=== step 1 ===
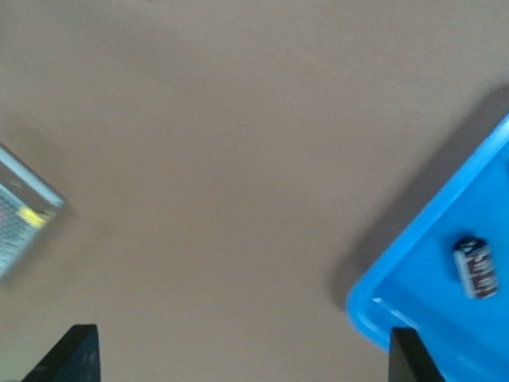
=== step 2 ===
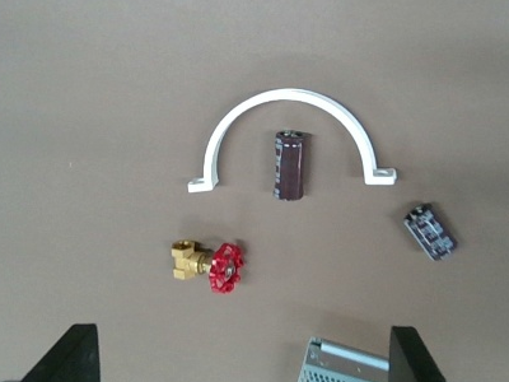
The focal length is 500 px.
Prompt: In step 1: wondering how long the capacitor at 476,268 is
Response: 5.3 cm.

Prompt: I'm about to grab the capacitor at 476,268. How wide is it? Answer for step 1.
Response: 3.0 cm.

